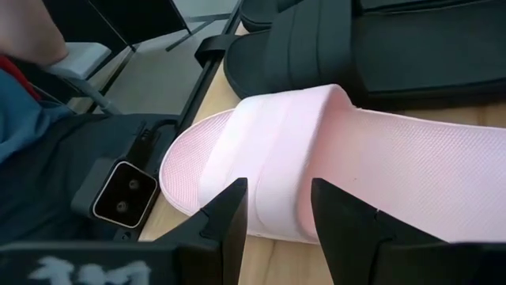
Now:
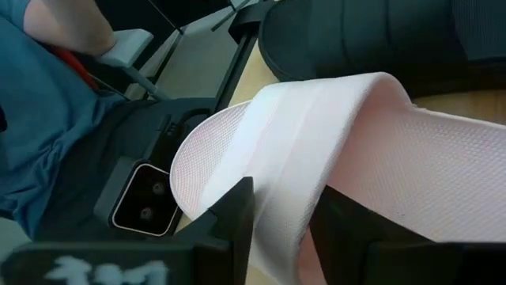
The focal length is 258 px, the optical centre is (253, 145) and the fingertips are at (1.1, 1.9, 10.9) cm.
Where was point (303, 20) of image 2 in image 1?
[259, 52]
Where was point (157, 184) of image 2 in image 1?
[133, 181]
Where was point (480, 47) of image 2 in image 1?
[374, 82]
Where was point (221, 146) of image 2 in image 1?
[208, 149]
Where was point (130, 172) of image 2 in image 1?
[111, 168]
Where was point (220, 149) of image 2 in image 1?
[206, 151]
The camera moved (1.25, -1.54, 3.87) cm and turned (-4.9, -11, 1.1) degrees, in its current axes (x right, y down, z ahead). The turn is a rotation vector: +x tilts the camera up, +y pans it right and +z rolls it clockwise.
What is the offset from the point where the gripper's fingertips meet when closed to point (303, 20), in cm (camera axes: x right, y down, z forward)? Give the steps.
Match in image 1: (259, 52)
Lens distortion: small
With the camera's turn undone = (259, 52) rotated by (4.9, 11, -1.1) degrees = (308, 23)
Parallax in x = 308 − 303 = 5 px, too small to triangulate
Depth by eye ≈ 17.8 cm
Right of the camera = (x − centre x) × depth ÷ focal length = (303 − 253) × 17.8 ÷ 258 = 3.4 cm
Down from the camera = (y − centre y) × depth ÷ focal length = (20 − 145) × 17.8 ÷ 258 = -8.6 cm
Offset = (right, down, depth) − fingertips = (3.4, -8.6, 17.8) − (1.1, 1.9, 10.9) = (2.3, -10.5, 6.9) cm
Would the fingertips close on that exact spot? no
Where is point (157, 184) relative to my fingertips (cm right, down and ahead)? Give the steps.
Match in image 1: (133, 181)
Lens distortion: small
With the camera's turn undone = (133, 181) rotated by (4.9, 11, -1.1) degrees = (190, 159)
Parallax in x = 190 − 157 = 33 px
Pixels from centre = 190 − 253 = -63 px
Depth = (focal length × move right − pixels from centre × move ahead) ÷ parallax = (258 × 1.25 − (-63) × 3.87) ÷ 33 = (322.5 − (-243.81)) ÷ 33 = 566.31 ÷ 33 = 17.2 cm
Right of the camera = (x − centre x) × depth ÷ focal length = (157 − 253) × 17.2 ÷ 258 = -6.4 cm
Down from the camera = (y − centre y) × depth ÷ focal length = (184 − 145) × 17.2 ÷ 258 = 2.6 cm
Offset = (right, down, depth) − fingertips = (-6.4, 2.6, 17.2) − (1.1, 1.9, 10.9) = (-7.5, 0.7, 6.3) cm
Would the fingertips close on that exact spot? no
